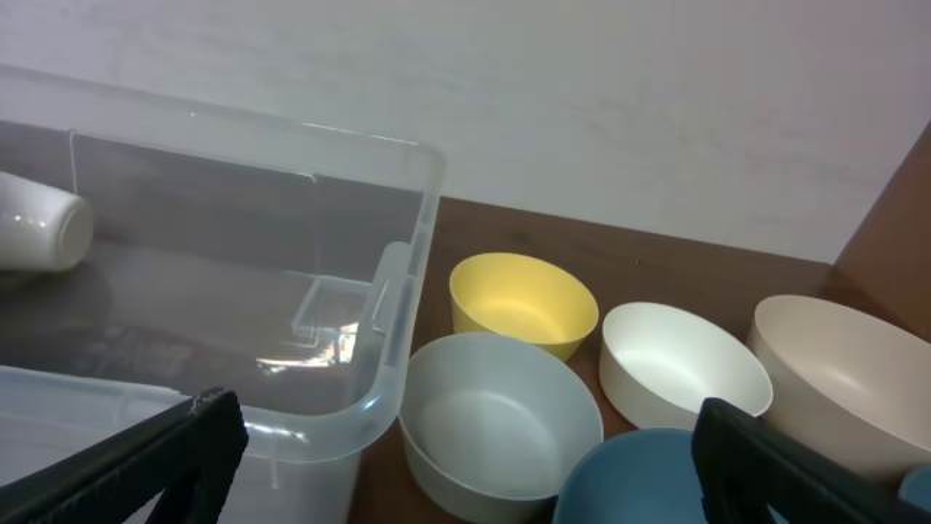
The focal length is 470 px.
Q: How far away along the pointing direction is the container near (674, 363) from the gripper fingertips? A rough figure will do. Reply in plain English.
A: In the gripper's forward direction, the gap from the tips to the container near (674, 363) measures 245 mm.
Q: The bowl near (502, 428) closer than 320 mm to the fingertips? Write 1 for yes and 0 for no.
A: 1
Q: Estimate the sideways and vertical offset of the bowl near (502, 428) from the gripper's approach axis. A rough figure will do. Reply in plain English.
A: The in-plane displacement from the gripper axis to the bowl near (502, 428) amounts to 26 mm right and 153 mm down.
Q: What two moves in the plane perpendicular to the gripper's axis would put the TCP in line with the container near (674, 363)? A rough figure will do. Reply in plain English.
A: To center the container near (674, 363) on the tool axis, the gripper moves 173 mm right and 165 mm down.
